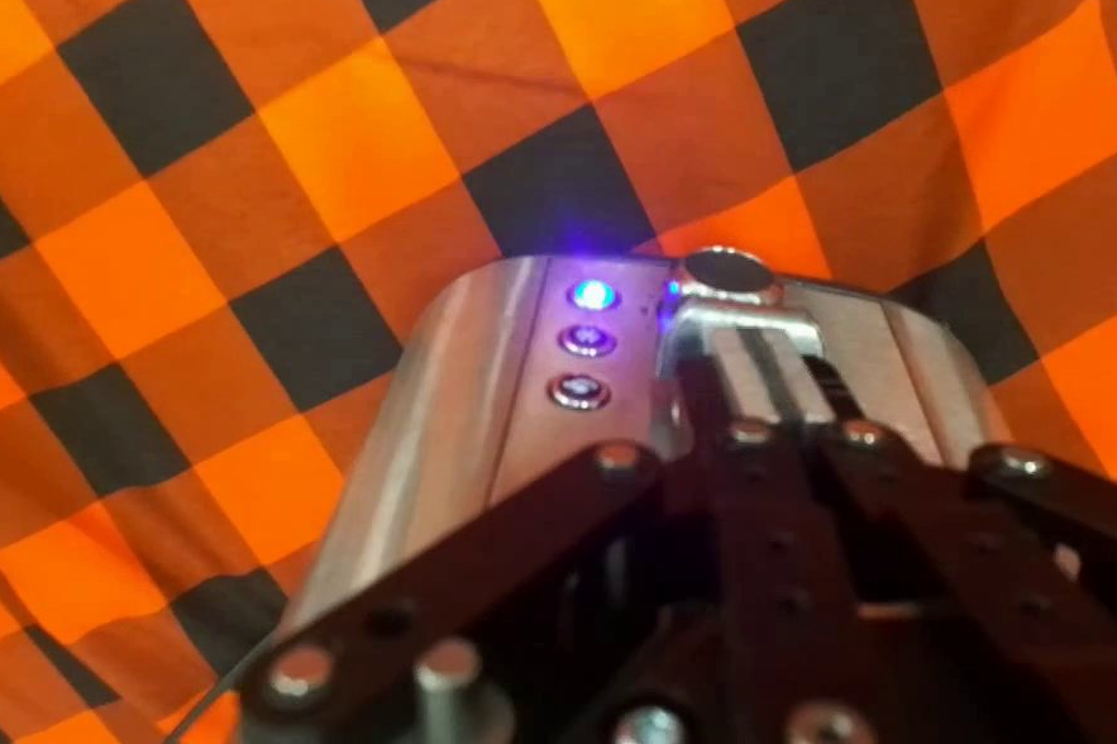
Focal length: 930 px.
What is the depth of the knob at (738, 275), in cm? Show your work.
Actual size ≈ 2.2 cm
Endpoints: (671, 274), (776, 276)
Size in the image = √((776 - 671)² + (276 - 274)²) = 105 px
Distance = focal length · actual size / size in the image = 930 · 2.2 / 105 = 19.5 cm
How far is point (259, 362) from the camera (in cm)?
27.9
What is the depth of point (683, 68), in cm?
23.3
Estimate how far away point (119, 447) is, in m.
0.291
